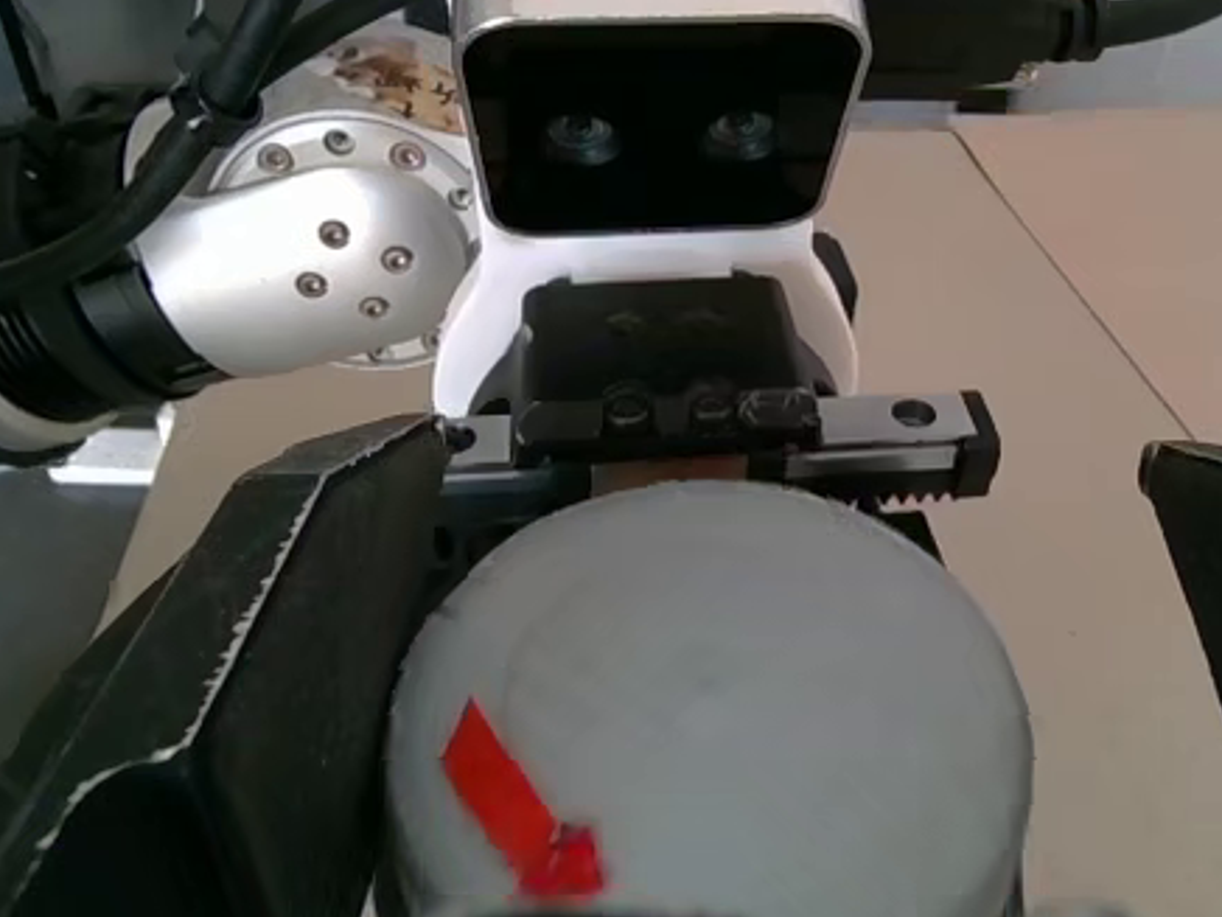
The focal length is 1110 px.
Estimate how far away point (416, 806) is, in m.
0.07
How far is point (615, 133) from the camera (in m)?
0.11
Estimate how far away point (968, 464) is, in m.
0.13
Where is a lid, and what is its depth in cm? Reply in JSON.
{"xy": [696, 761], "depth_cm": 7.3}
